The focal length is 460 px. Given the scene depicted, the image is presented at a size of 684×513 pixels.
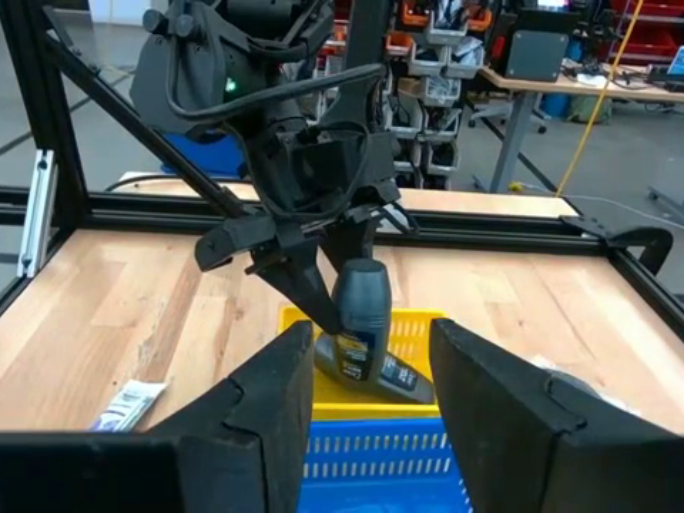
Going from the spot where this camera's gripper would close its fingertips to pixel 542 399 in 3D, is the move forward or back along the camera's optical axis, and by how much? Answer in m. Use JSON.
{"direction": "back", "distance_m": 0.043}

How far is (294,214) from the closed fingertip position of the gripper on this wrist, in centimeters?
19.3

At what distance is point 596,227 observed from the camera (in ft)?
2.180

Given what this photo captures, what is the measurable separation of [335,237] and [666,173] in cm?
380.9

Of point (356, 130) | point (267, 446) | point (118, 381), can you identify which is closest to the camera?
point (267, 446)

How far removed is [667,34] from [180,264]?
491.2 centimetres

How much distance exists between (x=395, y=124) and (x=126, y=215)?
1.724 m

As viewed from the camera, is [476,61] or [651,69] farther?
[651,69]

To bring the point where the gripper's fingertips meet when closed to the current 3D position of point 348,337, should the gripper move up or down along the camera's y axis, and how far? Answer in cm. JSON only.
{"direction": "down", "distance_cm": 3.7}

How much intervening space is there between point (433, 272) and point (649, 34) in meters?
4.633

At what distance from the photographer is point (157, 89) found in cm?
25.9

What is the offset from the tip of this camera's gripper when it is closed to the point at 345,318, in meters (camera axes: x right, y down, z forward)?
(-0.004, 0.024, 0.210)

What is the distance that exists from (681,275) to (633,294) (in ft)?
6.828

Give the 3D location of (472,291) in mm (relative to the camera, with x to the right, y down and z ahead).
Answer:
(153, 41, 550)

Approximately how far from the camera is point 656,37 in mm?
3992

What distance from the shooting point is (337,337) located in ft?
1.077

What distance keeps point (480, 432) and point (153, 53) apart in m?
0.268

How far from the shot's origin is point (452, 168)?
2242 millimetres

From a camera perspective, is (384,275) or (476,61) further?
(476,61)

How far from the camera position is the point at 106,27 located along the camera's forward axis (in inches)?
191.25

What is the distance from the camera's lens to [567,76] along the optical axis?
2088mm

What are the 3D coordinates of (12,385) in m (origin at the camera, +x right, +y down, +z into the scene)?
(-0.280, 0.109, 0.375)

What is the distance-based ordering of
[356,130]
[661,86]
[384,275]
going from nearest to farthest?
1. [356,130]
2. [384,275]
3. [661,86]

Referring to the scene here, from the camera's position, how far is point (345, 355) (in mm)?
330

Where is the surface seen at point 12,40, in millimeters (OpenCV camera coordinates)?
(-341, -223, 460)

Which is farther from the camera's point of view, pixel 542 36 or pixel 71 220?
pixel 542 36

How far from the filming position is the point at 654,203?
9.523 feet
